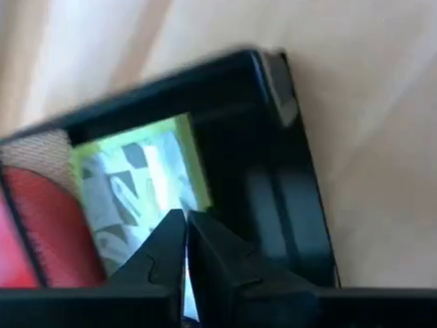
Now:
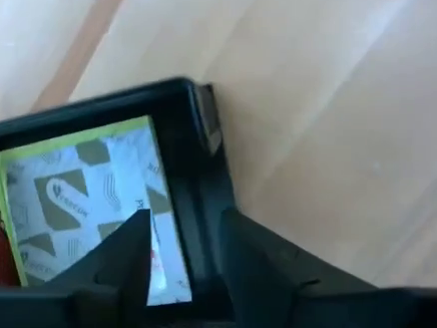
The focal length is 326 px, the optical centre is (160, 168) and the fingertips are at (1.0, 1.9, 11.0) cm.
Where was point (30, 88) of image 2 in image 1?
[99, 74]
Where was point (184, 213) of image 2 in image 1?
[260, 190]
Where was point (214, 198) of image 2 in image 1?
[293, 174]
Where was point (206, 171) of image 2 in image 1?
[282, 146]
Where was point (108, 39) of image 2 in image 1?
[172, 19]
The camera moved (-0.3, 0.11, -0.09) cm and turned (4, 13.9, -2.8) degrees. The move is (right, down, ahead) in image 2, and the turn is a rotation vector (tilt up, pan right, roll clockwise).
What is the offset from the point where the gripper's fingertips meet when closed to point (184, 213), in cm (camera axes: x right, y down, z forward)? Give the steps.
Same point in image 1: (260, 190)
Lens distortion: small
Without the rotation = (260, 190) rotated by (-4, -13.9, 2.8) degrees = (177, 214)
Shift in x = 177 - 184 = -7 px, too small to triangulate
Estimated depth ~ 13.5 cm
Right of the camera = (x - centre x) * depth / focal length = (184 - 160) * 13.5 / 326 = 1.0 cm
Down from the camera = (y - centre y) * depth / focal length = (213 - 168) * 13.5 / 326 = 1.9 cm
From the fingertips = (right, down, depth) - fingertips = (1.0, 1.9, 13.5) - (1.0, 1.9, 11.0) = (0.0, 0.0, 2.5) cm
Between the fingers? no
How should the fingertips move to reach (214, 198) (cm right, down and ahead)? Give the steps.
Same point in image 1: (293, 174)
Lens distortion: small
Without the rotation = (293, 174) rotated by (-4, -13.9, 2.8) degrees = (207, 200)
Shift in x = 207 - 214 = -7 px, too small to triangulate
Estimated depth ~ 13.3 cm
Right of the camera = (x - centre x) * depth / focal length = (214 - 160) * 13.3 / 326 = 2.2 cm
Down from the camera = (y - centre y) * depth / focal length = (198 - 168) * 13.3 / 326 = 1.2 cm
From the fingertips = (right, down, depth) - fingertips = (2.2, 1.2, 13.3) - (1.0, 1.9, 11.0) = (1.2, -0.7, 2.3) cm
Between the fingers? no
